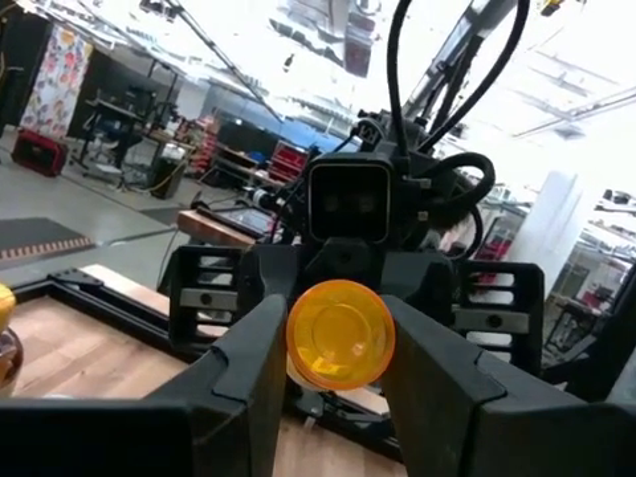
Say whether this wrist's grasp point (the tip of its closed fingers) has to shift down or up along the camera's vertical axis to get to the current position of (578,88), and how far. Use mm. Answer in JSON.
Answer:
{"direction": "up", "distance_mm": 1502}

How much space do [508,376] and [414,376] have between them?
0.02 metres

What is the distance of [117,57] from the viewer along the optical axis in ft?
17.97

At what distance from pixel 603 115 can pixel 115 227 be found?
4.79m

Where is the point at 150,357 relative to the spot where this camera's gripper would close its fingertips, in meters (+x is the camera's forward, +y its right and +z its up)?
(0.465, -0.235, -0.142)

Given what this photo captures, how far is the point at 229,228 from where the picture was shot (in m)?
1.77

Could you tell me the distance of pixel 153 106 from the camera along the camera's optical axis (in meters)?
5.40

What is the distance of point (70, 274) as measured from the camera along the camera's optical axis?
65.9cm

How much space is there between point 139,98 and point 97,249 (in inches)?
112.58

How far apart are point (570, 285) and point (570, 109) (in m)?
1.79

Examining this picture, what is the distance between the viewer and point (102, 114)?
17.637 feet

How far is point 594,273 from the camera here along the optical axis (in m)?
4.39

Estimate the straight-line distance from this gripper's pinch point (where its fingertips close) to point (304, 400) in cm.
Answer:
51.8

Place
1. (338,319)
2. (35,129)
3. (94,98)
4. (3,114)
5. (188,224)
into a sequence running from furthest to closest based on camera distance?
(94,98) → (35,129) → (3,114) → (188,224) → (338,319)

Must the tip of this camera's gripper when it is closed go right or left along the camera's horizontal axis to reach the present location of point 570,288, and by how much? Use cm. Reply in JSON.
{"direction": "right", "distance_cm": 256.5}

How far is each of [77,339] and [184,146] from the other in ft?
17.47

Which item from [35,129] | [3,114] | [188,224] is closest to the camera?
[188,224]

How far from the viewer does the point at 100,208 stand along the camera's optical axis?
430.6 cm

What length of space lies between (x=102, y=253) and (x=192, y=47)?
3.39 metres

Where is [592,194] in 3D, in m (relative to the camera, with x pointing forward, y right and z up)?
(4.258, 2.666, 0.431)

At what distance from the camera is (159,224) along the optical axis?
469.9 centimetres

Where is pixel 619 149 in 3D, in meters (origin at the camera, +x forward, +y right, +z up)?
(4.211, 2.886, 0.858)

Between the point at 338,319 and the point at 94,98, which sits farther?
the point at 94,98

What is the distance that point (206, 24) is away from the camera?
5399 millimetres

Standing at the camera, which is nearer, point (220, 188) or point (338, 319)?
point (338, 319)

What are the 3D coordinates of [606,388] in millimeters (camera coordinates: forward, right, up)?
(542, 357, -187)
